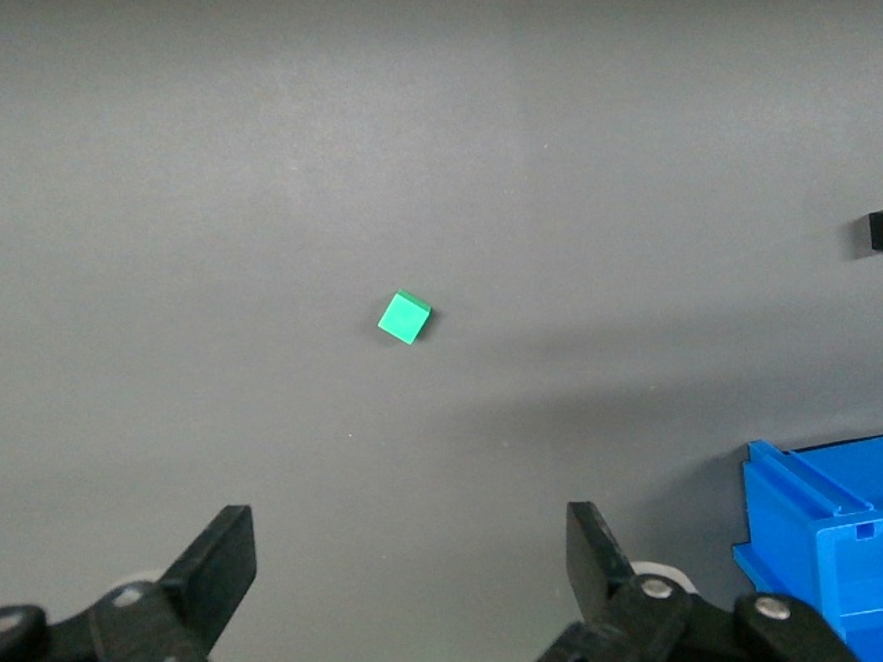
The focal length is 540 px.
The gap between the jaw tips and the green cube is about 0.36 m.
